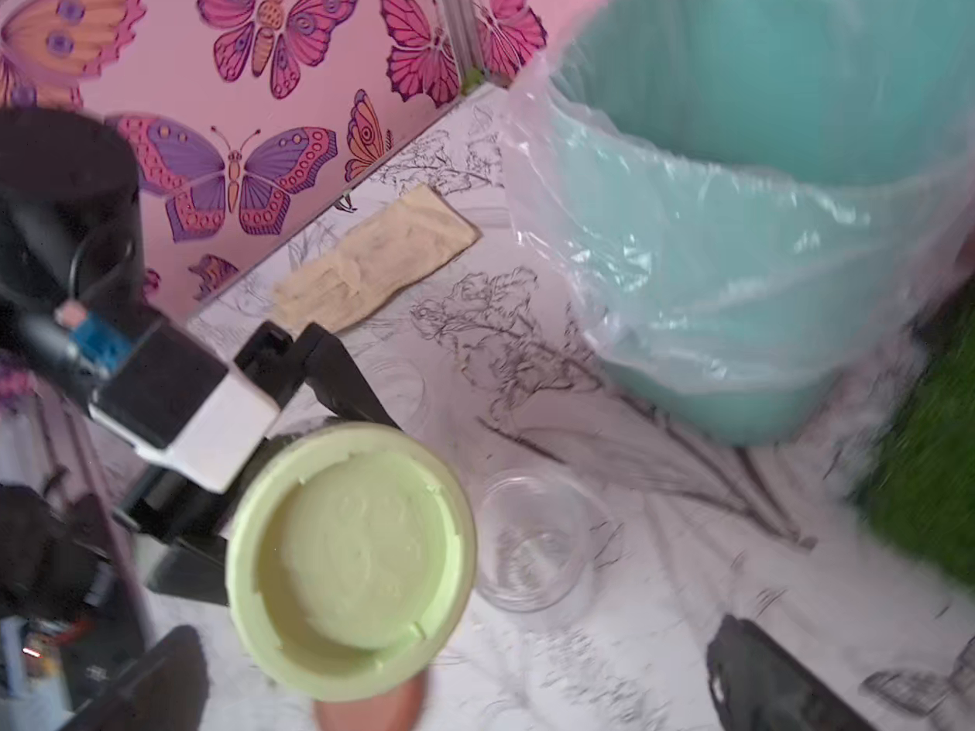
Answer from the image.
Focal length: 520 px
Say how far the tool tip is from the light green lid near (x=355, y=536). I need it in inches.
Roughly 3.6 inches.
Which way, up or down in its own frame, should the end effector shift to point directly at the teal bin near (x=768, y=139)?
Up.
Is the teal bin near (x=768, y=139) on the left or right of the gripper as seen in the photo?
Right.
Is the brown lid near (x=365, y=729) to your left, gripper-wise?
Yep.
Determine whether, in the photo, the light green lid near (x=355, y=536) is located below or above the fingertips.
Above.
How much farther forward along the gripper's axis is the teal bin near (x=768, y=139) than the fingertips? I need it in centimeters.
Roughly 37.6 centimeters.
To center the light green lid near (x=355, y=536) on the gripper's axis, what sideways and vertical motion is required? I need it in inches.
1.4 inches to the left / 1.7 inches down.
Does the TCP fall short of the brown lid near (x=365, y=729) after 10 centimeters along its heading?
Yep.
